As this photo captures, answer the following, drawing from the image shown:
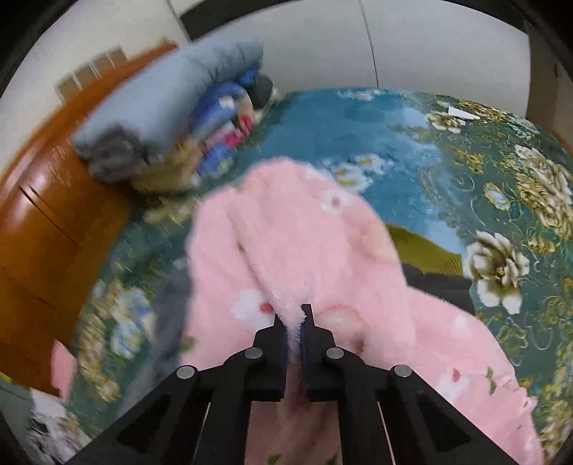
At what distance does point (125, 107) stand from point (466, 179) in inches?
35.03

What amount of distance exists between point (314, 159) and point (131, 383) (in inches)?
30.57

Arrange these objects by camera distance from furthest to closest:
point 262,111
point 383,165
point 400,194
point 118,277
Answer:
point 262,111 > point 118,277 > point 383,165 > point 400,194

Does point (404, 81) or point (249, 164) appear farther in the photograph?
point (404, 81)

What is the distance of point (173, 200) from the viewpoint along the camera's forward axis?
2.283ft

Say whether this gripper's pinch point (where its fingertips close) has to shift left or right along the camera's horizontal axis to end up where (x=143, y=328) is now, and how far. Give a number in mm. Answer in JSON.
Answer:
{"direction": "left", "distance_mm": 379}

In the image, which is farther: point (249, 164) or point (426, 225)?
point (249, 164)

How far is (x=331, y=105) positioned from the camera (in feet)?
2.488

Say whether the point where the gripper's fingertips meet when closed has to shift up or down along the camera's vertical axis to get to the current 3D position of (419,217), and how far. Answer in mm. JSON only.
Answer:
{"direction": "up", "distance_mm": 103}

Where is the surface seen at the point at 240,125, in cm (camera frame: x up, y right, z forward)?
(47.9, -19.1, 73.0)

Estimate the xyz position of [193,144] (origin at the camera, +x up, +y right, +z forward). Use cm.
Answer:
(32.3, -29.3, 56.8)

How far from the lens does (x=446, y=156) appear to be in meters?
0.452

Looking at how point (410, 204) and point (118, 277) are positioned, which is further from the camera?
point (118, 277)

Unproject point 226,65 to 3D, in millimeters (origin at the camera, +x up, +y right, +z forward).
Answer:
(613, -209, 514)

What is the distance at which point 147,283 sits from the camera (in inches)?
20.71

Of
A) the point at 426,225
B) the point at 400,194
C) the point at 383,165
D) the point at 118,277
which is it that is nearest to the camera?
the point at 426,225

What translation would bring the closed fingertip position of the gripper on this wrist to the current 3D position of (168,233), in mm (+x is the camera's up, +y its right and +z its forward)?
(90, -374, 476)

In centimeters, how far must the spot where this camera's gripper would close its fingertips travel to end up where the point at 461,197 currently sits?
47.9

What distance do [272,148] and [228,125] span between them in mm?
200

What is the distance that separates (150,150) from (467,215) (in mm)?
768

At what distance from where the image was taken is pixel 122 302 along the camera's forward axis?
521 mm

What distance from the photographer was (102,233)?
2.081 ft

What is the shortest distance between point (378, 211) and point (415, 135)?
36.1 cm

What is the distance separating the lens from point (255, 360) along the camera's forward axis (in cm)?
7.3

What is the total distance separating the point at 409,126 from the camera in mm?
561

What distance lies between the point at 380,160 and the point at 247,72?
0.661 metres

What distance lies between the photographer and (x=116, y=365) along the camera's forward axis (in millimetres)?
408
